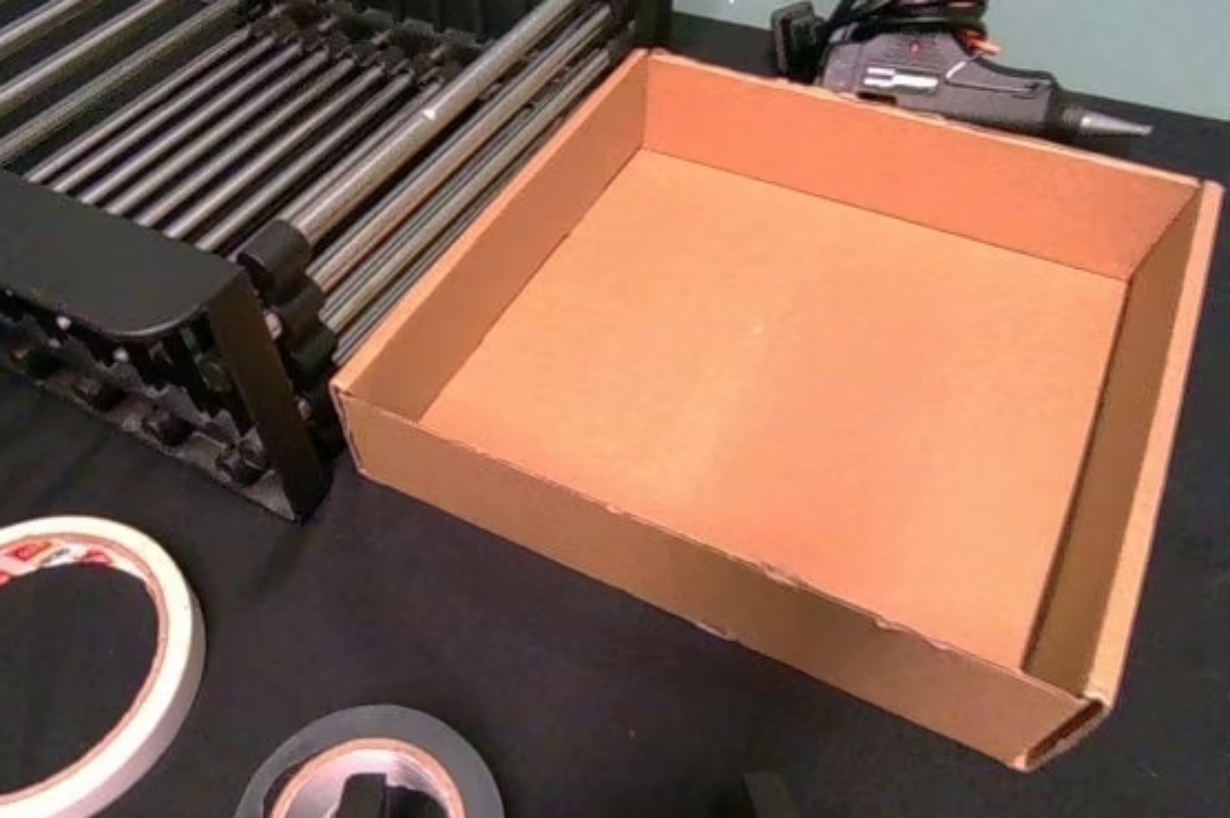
The shallow tan tray has a width of 20.2 centimeters.
The shallow tan tray has a depth from the camera of 28.7 centimeters.
